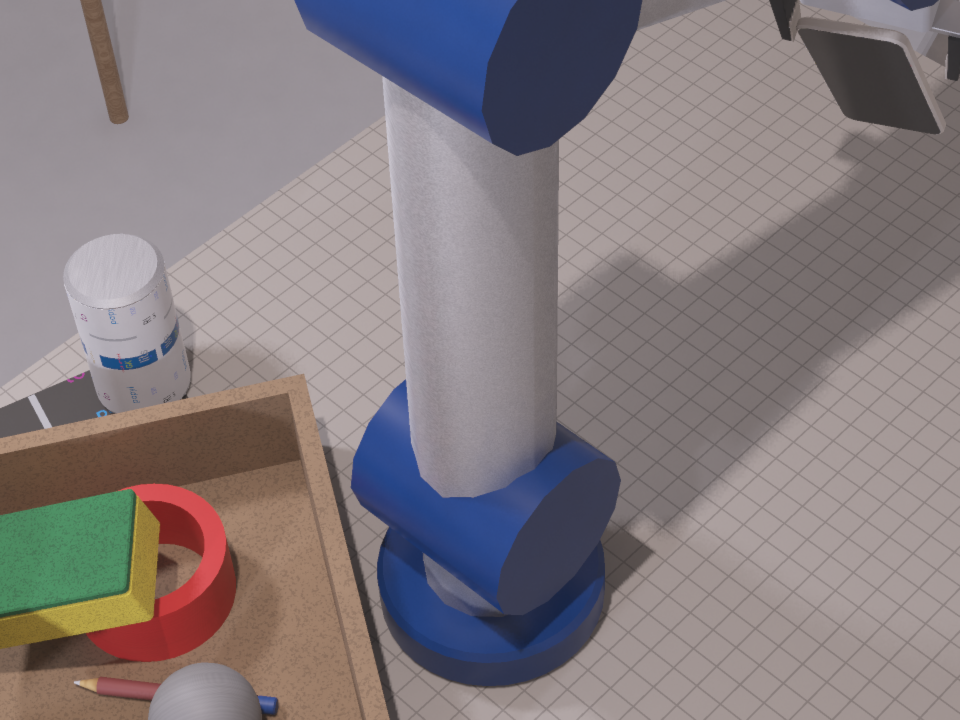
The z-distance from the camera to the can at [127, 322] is 129 cm.
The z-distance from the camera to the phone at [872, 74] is 131 cm.
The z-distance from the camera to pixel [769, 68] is 158 cm.
